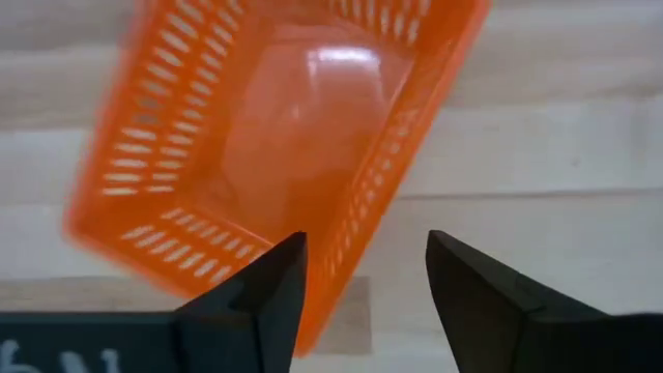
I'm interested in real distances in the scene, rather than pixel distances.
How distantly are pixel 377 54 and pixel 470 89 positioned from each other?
0.167 feet

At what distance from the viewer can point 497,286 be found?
0.067 metres

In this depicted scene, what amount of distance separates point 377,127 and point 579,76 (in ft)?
0.338

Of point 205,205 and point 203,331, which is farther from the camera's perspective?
point 205,205

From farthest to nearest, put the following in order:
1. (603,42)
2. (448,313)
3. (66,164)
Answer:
(66,164)
(603,42)
(448,313)

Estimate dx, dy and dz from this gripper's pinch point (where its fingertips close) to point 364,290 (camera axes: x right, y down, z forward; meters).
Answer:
(0.005, 0.039, 0.077)

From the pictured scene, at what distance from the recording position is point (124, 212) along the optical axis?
15.8cm

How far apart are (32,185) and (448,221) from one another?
24.4 centimetres

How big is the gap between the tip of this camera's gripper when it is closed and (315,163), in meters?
0.080

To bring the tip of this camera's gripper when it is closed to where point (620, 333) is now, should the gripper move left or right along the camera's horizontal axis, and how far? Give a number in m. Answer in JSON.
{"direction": "right", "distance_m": 0.025}

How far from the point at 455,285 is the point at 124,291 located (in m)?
0.201

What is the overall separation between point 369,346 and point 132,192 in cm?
15.1

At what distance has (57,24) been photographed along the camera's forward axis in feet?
0.603

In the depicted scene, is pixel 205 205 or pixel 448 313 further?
pixel 205 205

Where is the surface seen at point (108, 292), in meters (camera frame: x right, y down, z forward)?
(-0.140, 0.064, 0.201)

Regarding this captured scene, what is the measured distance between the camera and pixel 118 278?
19.9cm

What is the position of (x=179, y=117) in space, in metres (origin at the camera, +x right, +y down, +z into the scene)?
(-0.079, -0.036, 0.167)

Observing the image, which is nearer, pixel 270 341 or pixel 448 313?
pixel 270 341

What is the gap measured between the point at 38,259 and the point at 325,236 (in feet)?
0.593

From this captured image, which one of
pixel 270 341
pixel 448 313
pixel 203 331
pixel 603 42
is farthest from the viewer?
pixel 603 42

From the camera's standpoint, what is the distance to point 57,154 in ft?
0.635

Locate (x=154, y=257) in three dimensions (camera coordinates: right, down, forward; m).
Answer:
(-0.084, 0.032, 0.154)

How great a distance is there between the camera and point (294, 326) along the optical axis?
8.5 centimetres

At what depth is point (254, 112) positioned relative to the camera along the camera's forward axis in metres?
0.180

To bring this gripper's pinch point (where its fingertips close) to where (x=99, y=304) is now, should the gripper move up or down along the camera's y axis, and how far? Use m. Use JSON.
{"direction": "down", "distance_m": 0.053}

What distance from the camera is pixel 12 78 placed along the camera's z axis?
19.0 cm

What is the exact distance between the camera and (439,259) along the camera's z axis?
3.58 inches
